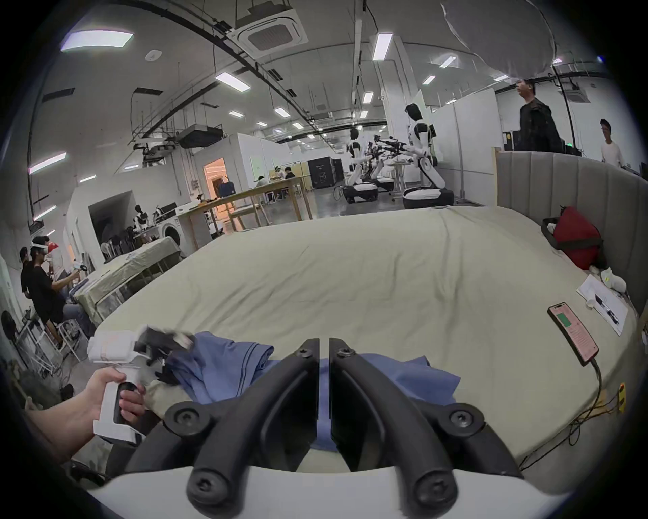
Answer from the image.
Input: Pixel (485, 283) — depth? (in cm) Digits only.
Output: 33.6
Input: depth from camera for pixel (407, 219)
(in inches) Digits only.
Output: 34.1
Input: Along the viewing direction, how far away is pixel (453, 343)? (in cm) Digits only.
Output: 24.2
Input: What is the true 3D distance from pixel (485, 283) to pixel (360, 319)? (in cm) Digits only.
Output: 31.0
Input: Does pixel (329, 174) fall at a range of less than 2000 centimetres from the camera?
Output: yes
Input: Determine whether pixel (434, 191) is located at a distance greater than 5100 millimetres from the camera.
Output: no
